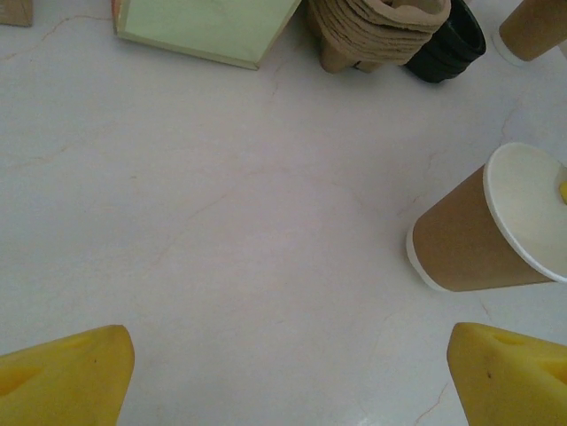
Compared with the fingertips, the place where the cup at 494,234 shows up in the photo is higher.
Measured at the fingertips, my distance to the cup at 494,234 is 0.152 m.
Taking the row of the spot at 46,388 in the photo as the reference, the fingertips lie above it.
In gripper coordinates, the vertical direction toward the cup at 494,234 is down.
